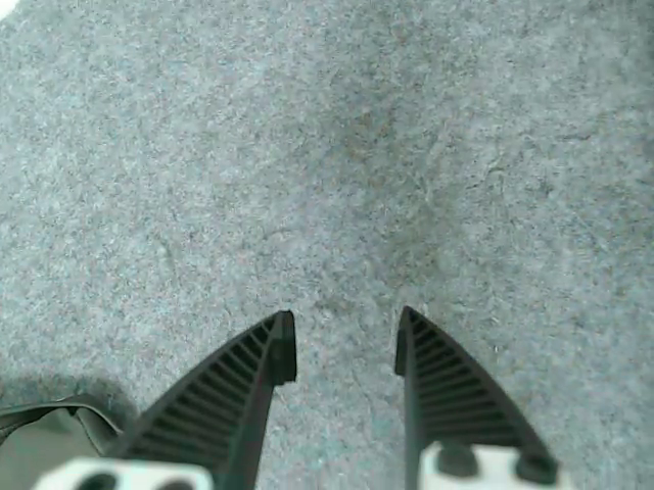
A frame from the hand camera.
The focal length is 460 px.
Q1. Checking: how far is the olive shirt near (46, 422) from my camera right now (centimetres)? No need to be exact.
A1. 28

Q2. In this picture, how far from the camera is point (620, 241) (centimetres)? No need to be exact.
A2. 27

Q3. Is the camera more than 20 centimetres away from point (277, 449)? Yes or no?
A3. yes

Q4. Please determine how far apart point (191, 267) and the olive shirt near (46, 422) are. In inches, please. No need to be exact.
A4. 5

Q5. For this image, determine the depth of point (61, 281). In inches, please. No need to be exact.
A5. 12

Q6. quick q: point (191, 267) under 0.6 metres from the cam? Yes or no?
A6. yes

